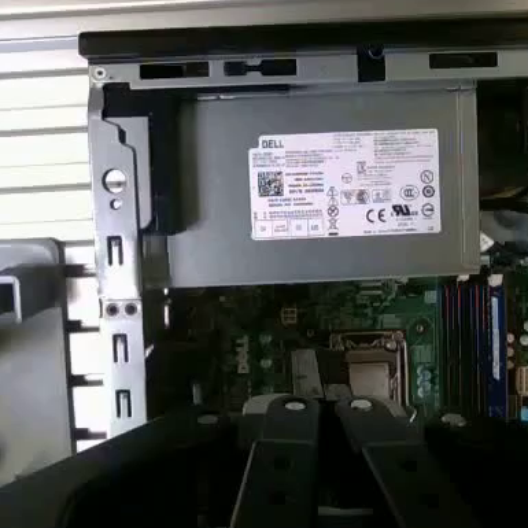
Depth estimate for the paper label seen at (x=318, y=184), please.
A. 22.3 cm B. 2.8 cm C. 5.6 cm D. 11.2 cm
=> A. 22.3 cm
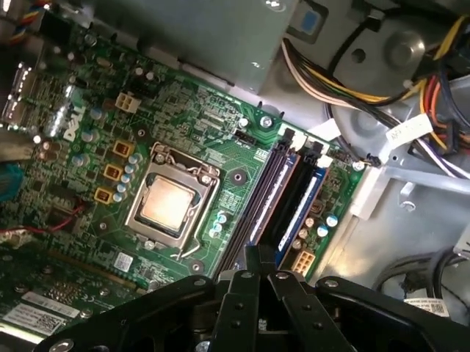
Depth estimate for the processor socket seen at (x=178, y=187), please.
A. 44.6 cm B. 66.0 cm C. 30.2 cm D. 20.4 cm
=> D. 20.4 cm
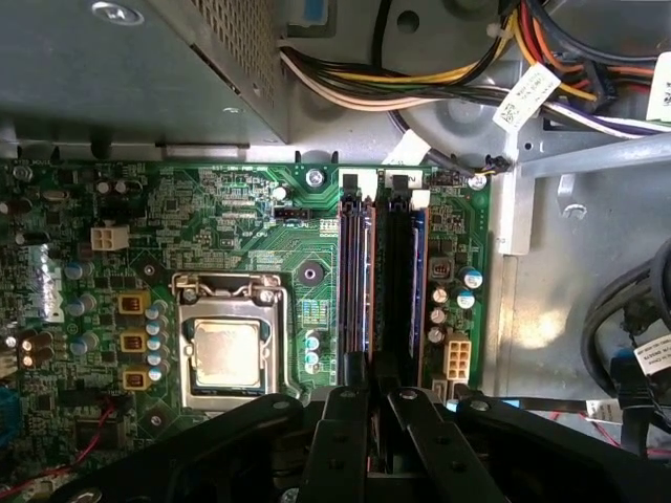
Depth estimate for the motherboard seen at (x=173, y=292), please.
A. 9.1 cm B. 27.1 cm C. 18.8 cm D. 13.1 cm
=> C. 18.8 cm
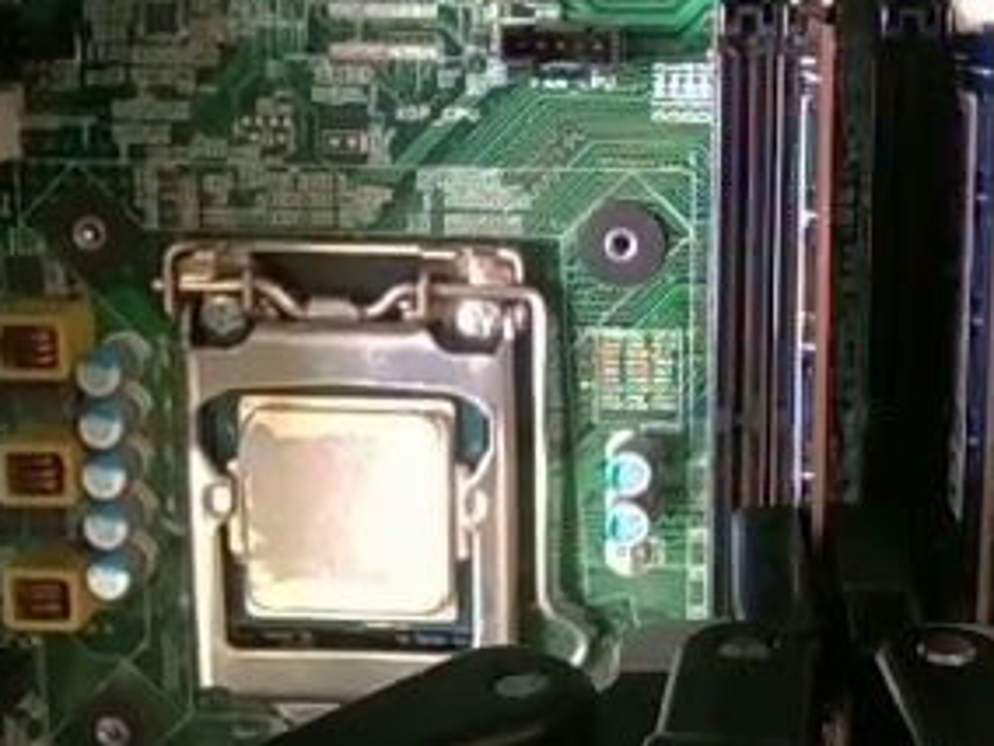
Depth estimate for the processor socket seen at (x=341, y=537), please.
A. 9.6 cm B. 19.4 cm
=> B. 19.4 cm
